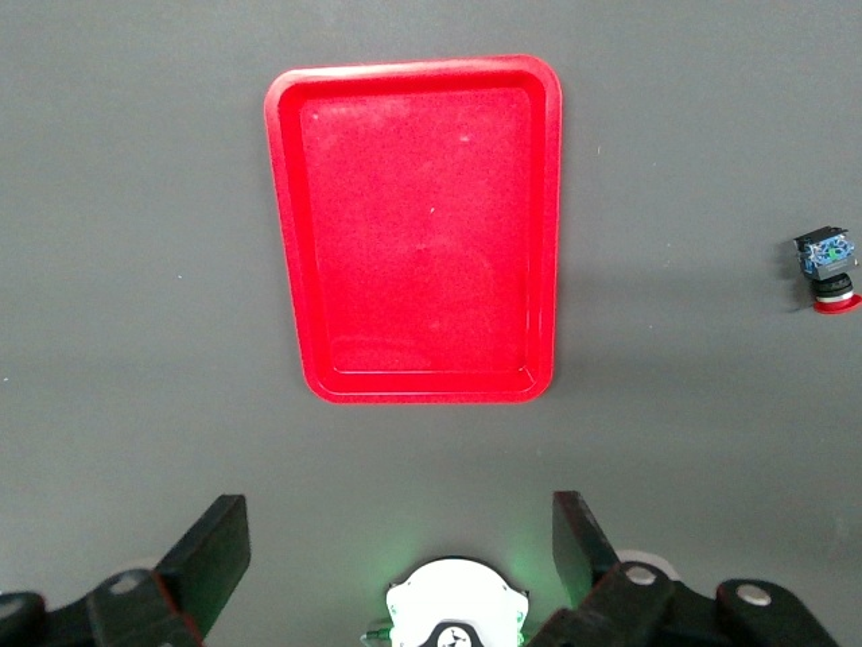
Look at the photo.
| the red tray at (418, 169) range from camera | 0.503m |
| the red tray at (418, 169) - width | 0.265m |
